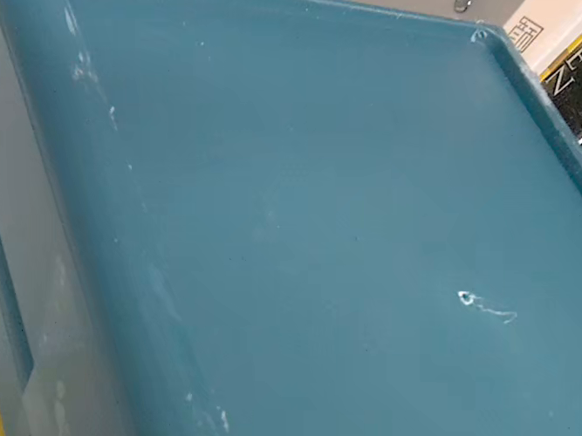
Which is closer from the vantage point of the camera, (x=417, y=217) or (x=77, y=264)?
(x=77, y=264)

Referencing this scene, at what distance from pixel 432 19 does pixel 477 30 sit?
0.76 inches

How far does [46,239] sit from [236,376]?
49mm

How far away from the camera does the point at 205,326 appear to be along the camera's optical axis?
110 millimetres

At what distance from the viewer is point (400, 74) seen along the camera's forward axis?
7.88 inches

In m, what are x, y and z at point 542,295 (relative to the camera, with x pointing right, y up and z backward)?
(0.069, -0.022, -0.169)

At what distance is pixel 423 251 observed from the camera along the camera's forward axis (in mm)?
156

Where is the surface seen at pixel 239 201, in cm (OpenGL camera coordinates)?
(-1.2, 0.2, -13.4)

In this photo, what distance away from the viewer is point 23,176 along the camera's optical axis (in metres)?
0.129

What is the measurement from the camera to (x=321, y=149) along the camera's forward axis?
0.524 ft

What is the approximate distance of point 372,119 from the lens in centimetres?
17.9

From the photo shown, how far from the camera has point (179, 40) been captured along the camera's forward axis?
0.157 metres

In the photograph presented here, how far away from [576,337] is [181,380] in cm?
12.0

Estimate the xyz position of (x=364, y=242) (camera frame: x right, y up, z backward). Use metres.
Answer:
(0.017, -0.007, -0.147)

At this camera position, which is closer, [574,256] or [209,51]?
[209,51]

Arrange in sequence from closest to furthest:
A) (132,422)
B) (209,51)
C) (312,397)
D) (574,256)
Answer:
1. (132,422)
2. (312,397)
3. (209,51)
4. (574,256)

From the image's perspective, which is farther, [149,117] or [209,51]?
[209,51]

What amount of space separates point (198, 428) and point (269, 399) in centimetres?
2.3

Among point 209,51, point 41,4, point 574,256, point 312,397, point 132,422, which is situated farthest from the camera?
point 574,256

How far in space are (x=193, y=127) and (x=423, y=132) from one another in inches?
3.05

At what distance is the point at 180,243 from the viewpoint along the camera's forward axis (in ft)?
0.393

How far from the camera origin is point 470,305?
0.152 meters

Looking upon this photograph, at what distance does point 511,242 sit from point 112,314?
0.123 metres
